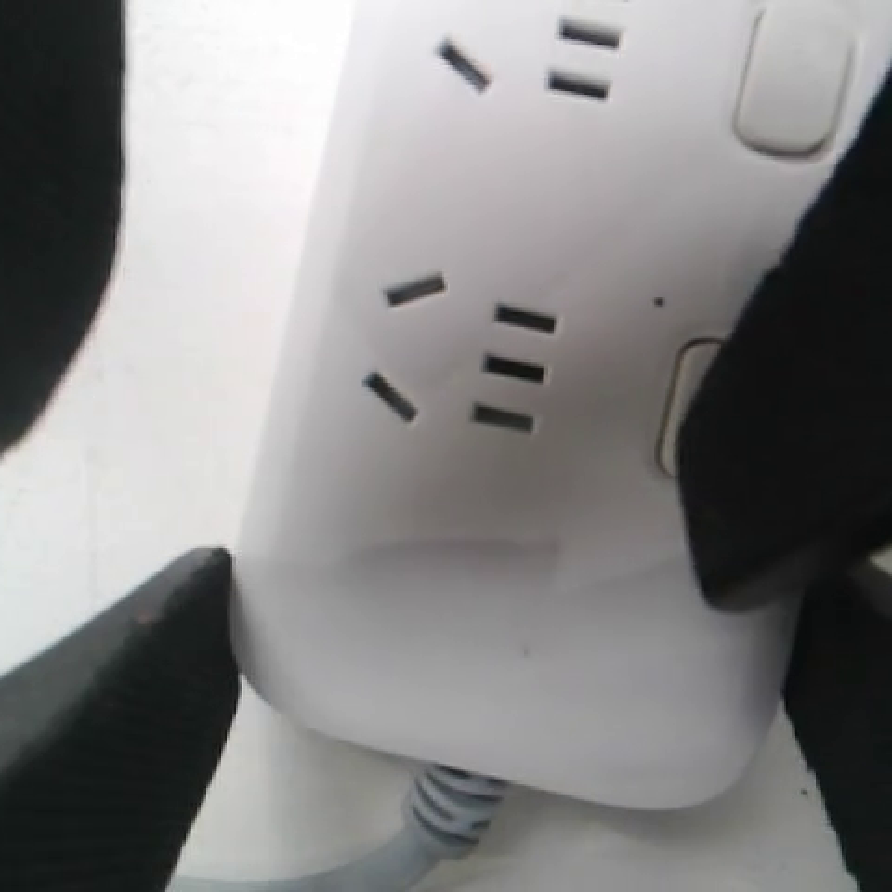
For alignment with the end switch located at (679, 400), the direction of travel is right.
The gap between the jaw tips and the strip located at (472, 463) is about 2.9 centimeters.
